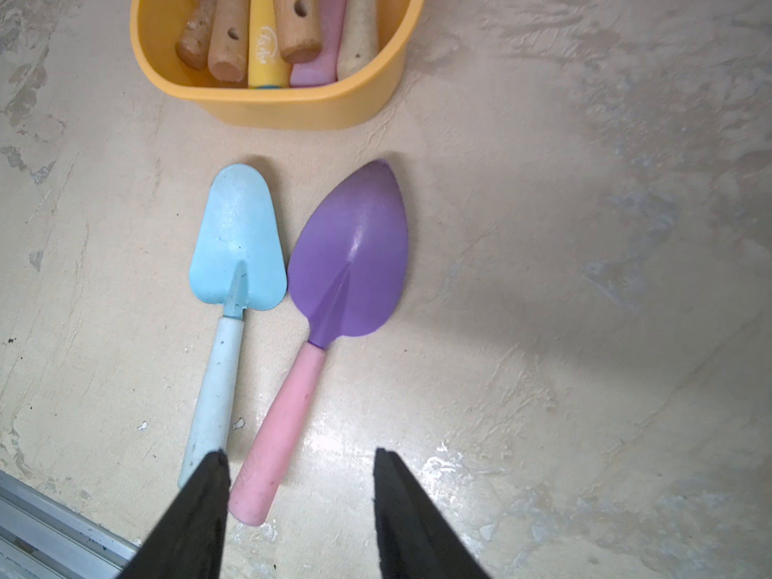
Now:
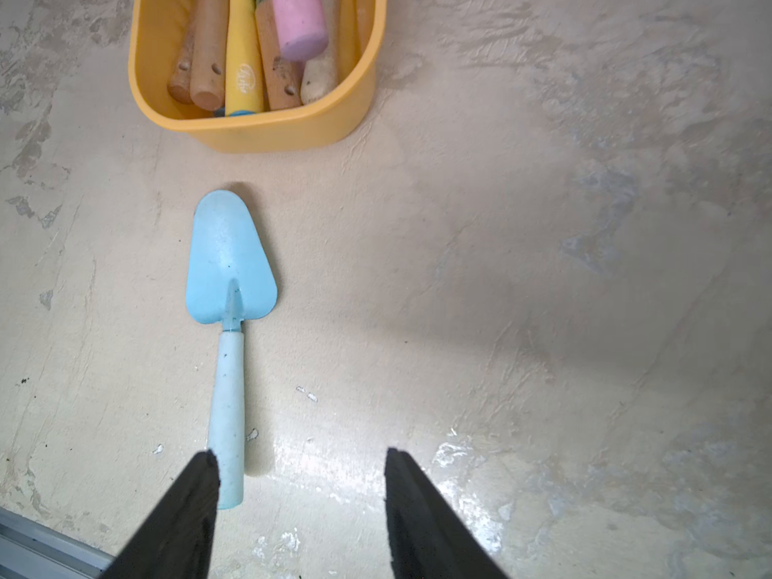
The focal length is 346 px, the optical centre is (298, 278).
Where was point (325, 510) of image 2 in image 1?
[305, 506]
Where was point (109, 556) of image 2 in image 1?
[91, 524]
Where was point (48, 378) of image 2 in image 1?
[35, 341]
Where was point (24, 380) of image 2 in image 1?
[11, 340]
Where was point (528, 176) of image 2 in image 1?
[559, 189]
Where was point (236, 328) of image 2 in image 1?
[237, 315]
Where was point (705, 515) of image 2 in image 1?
[690, 562]
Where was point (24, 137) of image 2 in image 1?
[18, 82]
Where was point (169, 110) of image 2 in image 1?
[175, 73]
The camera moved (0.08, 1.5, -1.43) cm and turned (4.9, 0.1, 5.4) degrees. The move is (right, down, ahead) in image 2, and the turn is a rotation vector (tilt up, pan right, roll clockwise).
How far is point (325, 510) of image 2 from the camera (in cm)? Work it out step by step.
Same point in image 1: (305, 506)
Lens distortion: small, but non-square pixels can throw off triangulation
Estimated depth ≈ 23.1 cm
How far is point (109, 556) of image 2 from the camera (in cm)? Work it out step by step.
Same point in image 1: (91, 524)
Lens distortion: small, but non-square pixels can throw off triangulation
Estimated depth ≈ 27.6 cm
